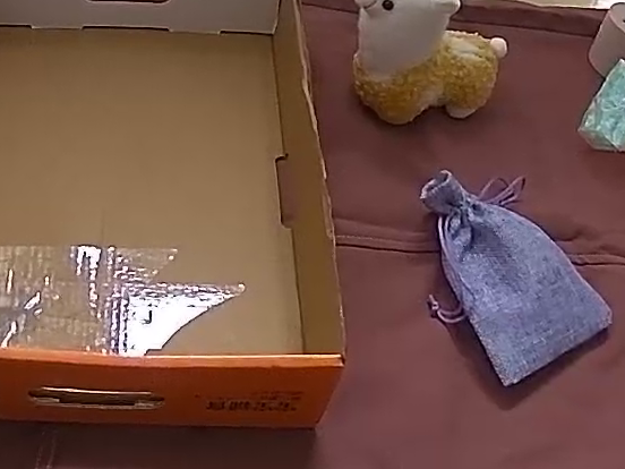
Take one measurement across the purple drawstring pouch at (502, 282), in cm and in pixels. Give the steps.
Actual size: about 12.5 cm
Opposite edges: (433, 179), (554, 359)
Size in pixels = sqrt((554 - 433)^2 + (359 - 179)^2) = 217 px
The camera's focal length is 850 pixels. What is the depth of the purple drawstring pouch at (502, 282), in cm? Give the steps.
Distance from the camera = focal length * actual size / size in pixels = 850 * 12.5 / 217 = 49.0 cm
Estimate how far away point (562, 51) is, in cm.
65.2
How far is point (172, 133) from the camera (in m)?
0.54
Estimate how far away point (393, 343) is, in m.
0.46
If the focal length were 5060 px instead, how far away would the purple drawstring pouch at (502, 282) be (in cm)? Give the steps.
Distance from the camera = focal length * actual size / size in pixels = 5060 * 12.5 / 217 = 291.5 cm
